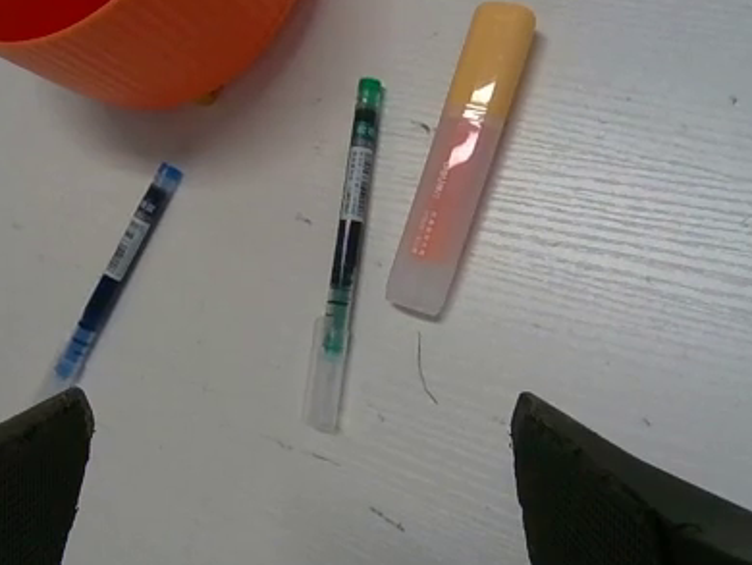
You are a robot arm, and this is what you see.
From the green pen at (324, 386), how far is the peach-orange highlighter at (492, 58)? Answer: 14.0 centimeters.
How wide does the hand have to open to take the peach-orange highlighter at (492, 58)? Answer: 2.3 centimeters.
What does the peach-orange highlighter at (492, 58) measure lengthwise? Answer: 11.7 centimeters.
